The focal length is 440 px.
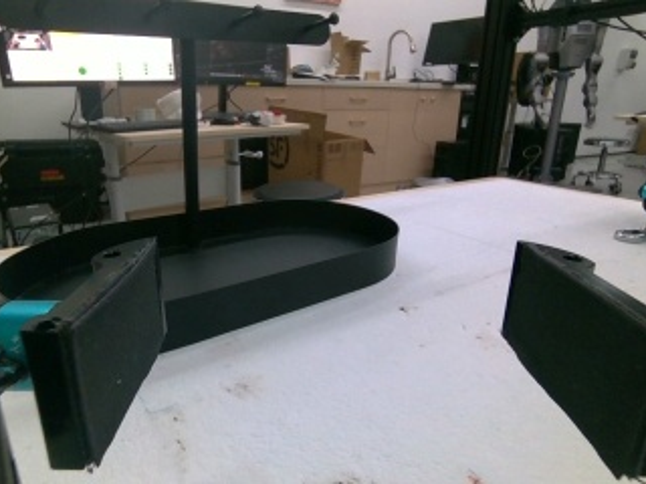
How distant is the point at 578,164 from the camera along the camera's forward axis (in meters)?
3.946

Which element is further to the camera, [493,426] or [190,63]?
[190,63]

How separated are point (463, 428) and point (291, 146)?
7.704 ft

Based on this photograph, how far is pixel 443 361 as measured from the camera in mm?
239

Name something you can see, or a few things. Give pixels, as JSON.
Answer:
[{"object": "black oval tray", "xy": [287, 269]}]

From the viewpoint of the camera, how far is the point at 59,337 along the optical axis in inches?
2.28

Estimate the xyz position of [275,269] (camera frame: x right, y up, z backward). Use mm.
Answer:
(-39, -22, -350)

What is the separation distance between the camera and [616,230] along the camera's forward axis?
0.482 meters

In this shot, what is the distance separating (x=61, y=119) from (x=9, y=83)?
1.359m

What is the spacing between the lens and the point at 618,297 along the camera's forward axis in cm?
7.6

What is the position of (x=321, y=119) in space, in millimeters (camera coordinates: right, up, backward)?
(-10, 618, -2221)

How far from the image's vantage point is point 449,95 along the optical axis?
342.7 centimetres

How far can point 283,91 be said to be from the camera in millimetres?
2671

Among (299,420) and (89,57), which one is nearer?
(299,420)

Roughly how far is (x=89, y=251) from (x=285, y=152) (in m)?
2.230

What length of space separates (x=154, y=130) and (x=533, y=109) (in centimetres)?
308.1

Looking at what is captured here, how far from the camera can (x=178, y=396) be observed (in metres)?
0.202

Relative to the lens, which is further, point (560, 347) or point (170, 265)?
point (170, 265)
